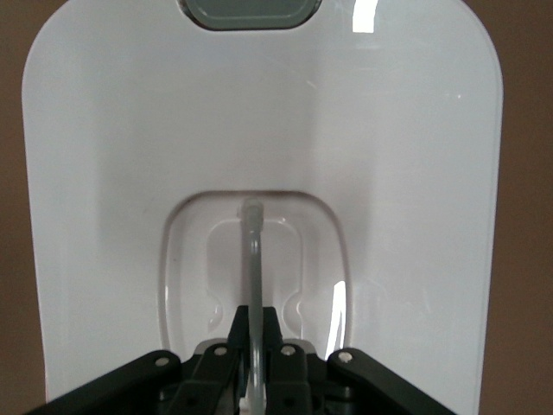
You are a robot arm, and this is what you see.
How much is the distance from pixel <123, 129> to pixel <230, 402> in inches? Number only.
Answer:
5.2
Which is the more distant of pixel <390, 31> and pixel <347, 373>?
Answer:
pixel <390, 31>
What's the camera depth reading for pixel <230, 402> in inches? Number only.
Answer:
3.9
I'd like the distance from the camera to pixel <123, 129>. (Unit: inches) Number only.
Answer:
6.5
